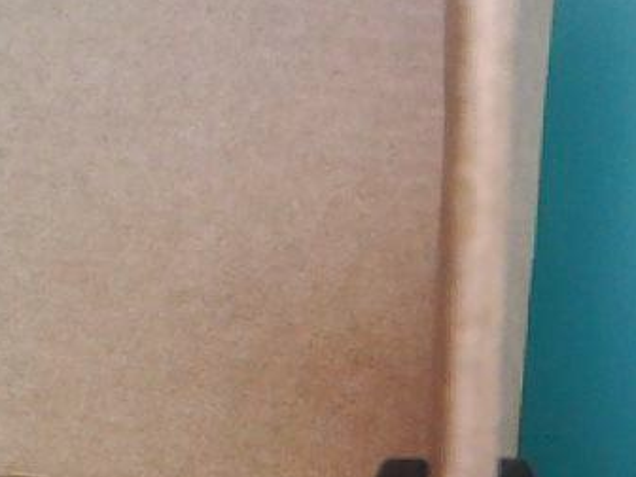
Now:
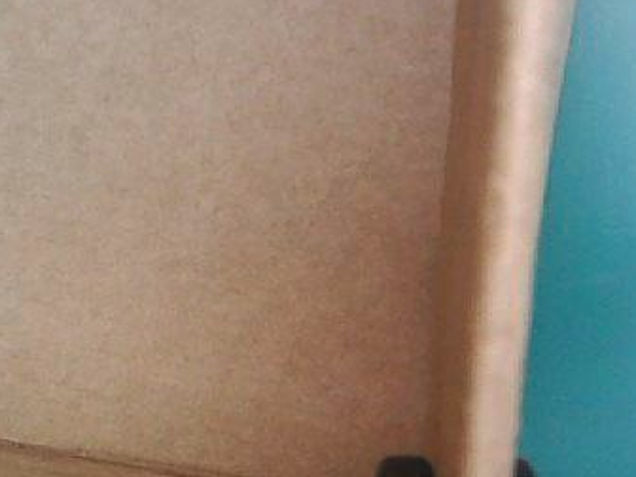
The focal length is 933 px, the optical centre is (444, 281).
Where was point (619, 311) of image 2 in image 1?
[582, 444]
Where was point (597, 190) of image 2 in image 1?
[579, 361]
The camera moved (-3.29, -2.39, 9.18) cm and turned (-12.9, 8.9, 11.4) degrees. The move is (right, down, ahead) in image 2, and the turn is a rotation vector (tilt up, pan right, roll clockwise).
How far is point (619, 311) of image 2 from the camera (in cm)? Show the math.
Match in image 1: (582, 444)
Lens distortion: small
Without the rotation = (582, 444) rotated by (12.9, -8.9, -11.4) degrees = (444, 217)
Shift in x = 444 - 619 = -175 px
Pixels from centre = 444 - 444 = 0 px
Depth = (focal length × move right - pixels from centre × move ahead) / shift = (933 × (-3.29) - 0 × 9.18) / (-175) = (-3069.57 - 0) / (-175) = -3069.57 / (-175) = 17.5 cm
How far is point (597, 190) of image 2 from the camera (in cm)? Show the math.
Match in image 1: (579, 361)
Lens distortion: small
Without the rotation = (579, 361) rotated by (12.9, -8.9, -11.4) degrees = (426, 137)
Shift in x = 426 - 597 = -171 px
Pixels from centre = 426 - 444 = -18 px
Depth = (focal length × move right - pixels from centre × move ahead) / shift = (933 × (-3.29) - (-18) × 9.18) / (-171) = (-3069.57 - (-165.24)) / (-171) = -2904.33 / (-171) = 17.0 cm
